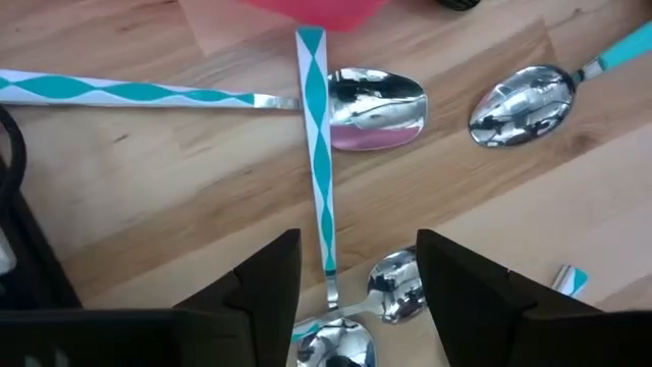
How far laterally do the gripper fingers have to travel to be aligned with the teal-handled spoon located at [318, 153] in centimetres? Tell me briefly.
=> 1.6 centimeters left or so.
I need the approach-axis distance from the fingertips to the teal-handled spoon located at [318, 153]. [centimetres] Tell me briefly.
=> About 6.2 centimeters, forward only.
